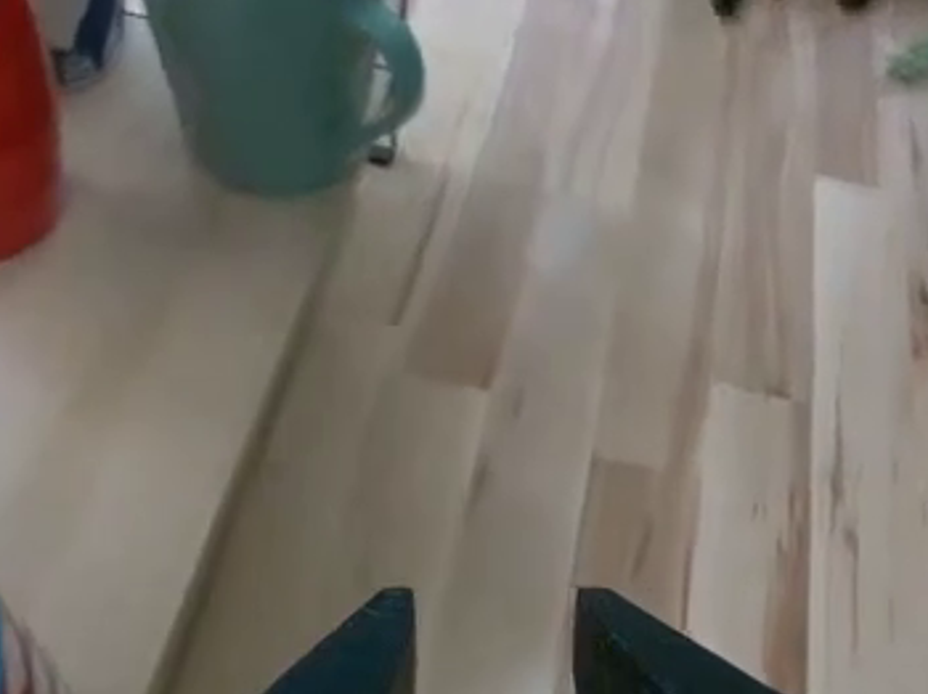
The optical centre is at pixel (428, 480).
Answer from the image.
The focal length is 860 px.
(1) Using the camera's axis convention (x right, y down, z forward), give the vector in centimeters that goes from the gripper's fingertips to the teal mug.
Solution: [-6.1, -15.0, 17.7]
